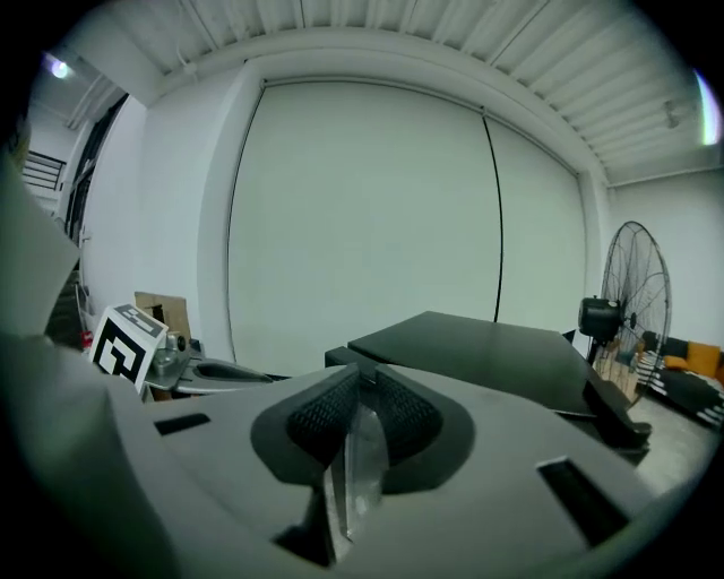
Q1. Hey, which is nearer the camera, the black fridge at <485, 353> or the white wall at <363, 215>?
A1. The black fridge

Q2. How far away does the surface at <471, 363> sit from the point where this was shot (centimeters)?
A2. 20.4 cm

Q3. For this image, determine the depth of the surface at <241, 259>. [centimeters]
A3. 86.0 cm

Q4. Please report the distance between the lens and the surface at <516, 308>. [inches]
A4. 41.4 in

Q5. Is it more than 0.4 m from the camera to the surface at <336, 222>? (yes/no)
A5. Yes

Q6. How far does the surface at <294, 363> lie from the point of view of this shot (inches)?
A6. 37.0 in

